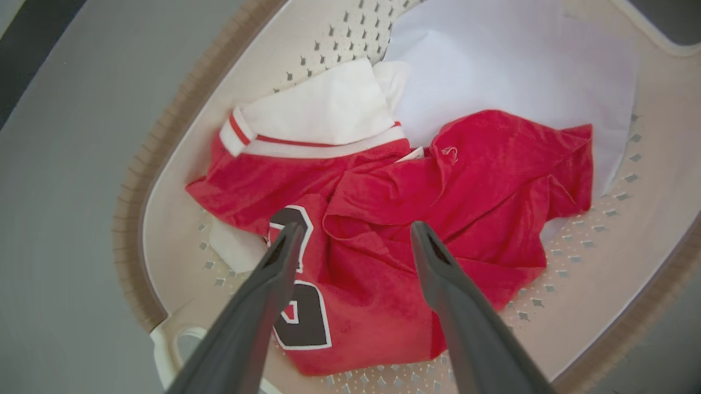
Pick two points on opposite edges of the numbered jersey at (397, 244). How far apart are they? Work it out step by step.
Real size ≈ 15.5 cm
Edge pixels: (386, 135), (409, 362)
Size in pixels = √((409 - 386)² + (362 - 135)²) = 228 px
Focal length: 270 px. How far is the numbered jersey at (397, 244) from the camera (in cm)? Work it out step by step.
Depth = focal length · real size / size in pixels = 270 · 15.5 / 228 = 18.4 cm
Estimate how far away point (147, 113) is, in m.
0.28
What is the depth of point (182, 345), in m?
0.14
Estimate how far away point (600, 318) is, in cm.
13.3
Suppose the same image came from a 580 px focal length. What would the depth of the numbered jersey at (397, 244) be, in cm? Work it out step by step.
Depth = focal length · real size / size in pixels = 580 · 15.5 / 228 = 39.4 cm
